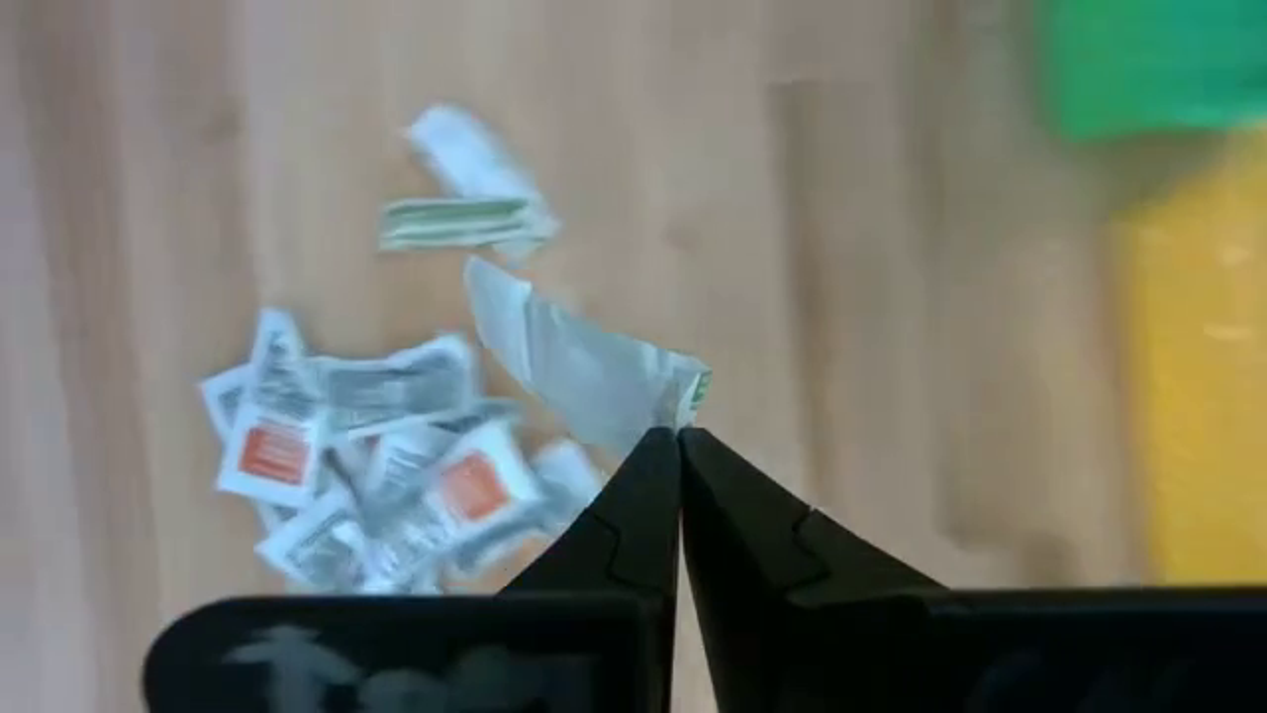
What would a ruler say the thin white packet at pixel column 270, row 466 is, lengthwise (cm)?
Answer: 5.1 centimetres
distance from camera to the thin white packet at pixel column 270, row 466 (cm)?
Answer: 21.0 centimetres
